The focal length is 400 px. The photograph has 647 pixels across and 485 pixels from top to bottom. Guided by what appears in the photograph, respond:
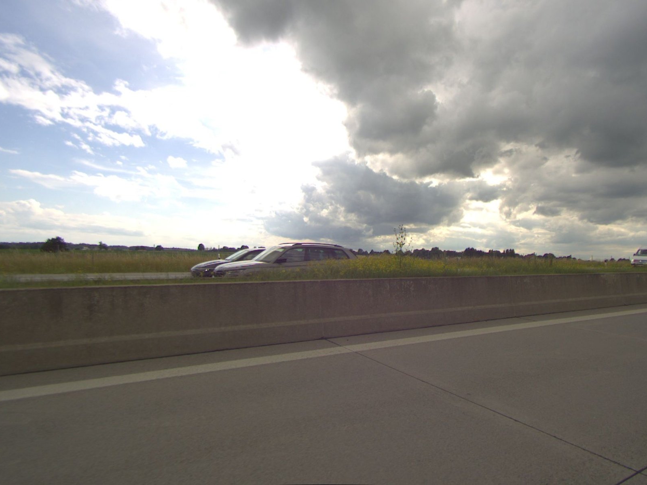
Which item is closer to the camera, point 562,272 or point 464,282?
point 464,282

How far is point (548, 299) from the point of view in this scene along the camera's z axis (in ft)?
31.9

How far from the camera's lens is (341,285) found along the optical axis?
22.3ft

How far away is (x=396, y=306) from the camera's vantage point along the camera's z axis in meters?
7.33

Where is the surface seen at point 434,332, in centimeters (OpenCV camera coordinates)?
(192, 150, 684)

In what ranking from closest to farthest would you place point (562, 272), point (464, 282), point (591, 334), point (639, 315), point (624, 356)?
point (624, 356) < point (591, 334) < point (464, 282) < point (639, 315) < point (562, 272)

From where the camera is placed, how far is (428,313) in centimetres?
770

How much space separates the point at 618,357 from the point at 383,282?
3593mm

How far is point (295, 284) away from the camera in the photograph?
6415 mm

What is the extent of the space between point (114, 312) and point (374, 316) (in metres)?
4.07

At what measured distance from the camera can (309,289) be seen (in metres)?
6.48

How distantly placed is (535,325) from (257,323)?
17.6 ft

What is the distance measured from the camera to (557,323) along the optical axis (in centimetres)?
797

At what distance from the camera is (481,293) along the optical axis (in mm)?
8579

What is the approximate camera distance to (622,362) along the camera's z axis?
17.2 feet

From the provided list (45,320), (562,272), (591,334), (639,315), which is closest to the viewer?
(45,320)

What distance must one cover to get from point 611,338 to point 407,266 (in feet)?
12.0

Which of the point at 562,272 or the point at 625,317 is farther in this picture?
the point at 562,272

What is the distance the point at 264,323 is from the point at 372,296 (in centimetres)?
208

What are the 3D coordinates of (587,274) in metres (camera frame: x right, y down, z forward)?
(7.27, 0.84, 10.85)

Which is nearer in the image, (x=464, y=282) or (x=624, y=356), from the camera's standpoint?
(x=624, y=356)

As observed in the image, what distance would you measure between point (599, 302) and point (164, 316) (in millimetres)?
11161

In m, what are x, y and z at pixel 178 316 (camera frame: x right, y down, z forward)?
(-1.96, 0.96, 5.42)
